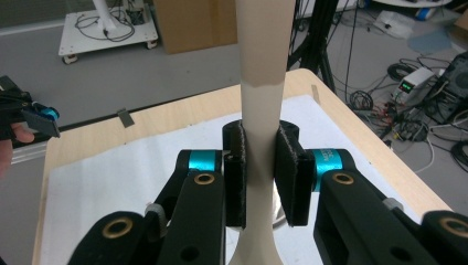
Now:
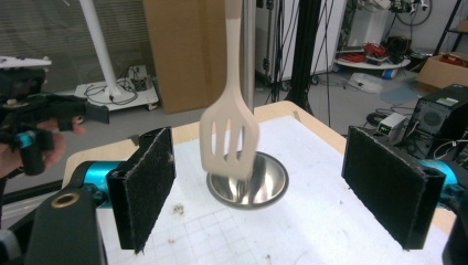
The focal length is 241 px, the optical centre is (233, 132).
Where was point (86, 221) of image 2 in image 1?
on the gripper
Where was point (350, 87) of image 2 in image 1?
[375, 30]
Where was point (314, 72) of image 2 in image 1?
[336, 10]
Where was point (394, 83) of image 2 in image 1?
[427, 26]
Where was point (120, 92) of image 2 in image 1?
[115, 25]
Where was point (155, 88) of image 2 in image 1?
[153, 22]
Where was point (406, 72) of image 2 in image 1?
[446, 12]
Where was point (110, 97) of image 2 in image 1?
[105, 32]
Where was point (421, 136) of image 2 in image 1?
[446, 98]
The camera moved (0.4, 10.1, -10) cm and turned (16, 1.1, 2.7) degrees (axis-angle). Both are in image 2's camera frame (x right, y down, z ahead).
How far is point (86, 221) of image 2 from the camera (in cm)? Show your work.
Match in image 1: it moves with the camera, so can't triangulate
Estimated depth ≈ 5.1 cm
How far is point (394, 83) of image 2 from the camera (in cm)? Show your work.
Match in image 1: (427, 26)
Lens distortion: small
Corrected for the turn = (427, 26) rotated by (-16, -1.1, -2.7) degrees = (401, 92)
Parallax in y = 92 - 83 = 9 px, too small to triangulate
Estimated depth ≈ 241.4 cm
